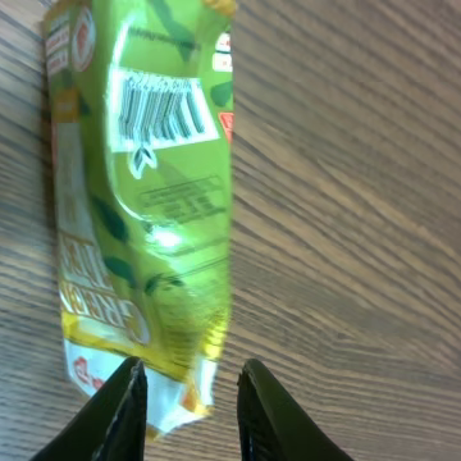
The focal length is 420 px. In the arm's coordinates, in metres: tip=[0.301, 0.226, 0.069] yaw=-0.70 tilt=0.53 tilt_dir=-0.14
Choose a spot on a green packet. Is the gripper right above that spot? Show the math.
Green packet: pixel (138, 51)
Going straight down, the gripper lands at: (102, 288)
Error right in the picture: about -0.006 m, after correcting for the viewing angle (in raw pixels, the point is right of the landing spot)
Error up in the picture: about 0.075 m
Picture right, in the arm's axes = (cos(yaw), sin(yaw)) = (cos(-0.70), sin(-0.70)) = (0.765, -0.644)
Picture up, in the arm's axes = (-sin(yaw), cos(yaw)) = (0.644, 0.765)
Move = error right * picture right + error up * picture up = -0.006 * (0.765, -0.644) + 0.075 * (0.644, 0.765) = (0.044, 0.061) m
Target = tip + move = (0.301, 0.226) + (0.044, 0.061) = (0.345, 0.287) m
Length of the move = sqrt(0.044^2 + 0.061^2) = 0.075 m
Lined up (within 0.02 m)? 0.075 >= 0.02, so no
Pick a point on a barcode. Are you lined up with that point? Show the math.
Barcode: pixel (161, 119)
Going straight down, the gripper lands at: (102, 288)
Error right in the picture: about -0.001 m
Error up in the picture: about 0.060 m
Picture right, in the arm's axes = (cos(yaw), sin(yaw)) = (cos(-0.70), sin(-0.70)) = (0.765, -0.644)
Picture up, in the arm's axes = (-sin(yaw), cos(yaw)) = (0.644, 0.765)
Move = error right * picture right + error up * picture up = -0.001 * (0.765, -0.644) + 0.060 * (0.644, 0.765) = (0.038, 0.047) m
Target = tip + move = (0.301, 0.226) + (0.038, 0.047) = (0.339, 0.273) m
Length of the move = sqrt(0.038^2 + 0.047^2) = 0.060 m
Lined up (within 0.02 m)? 0.060 >= 0.02, so no
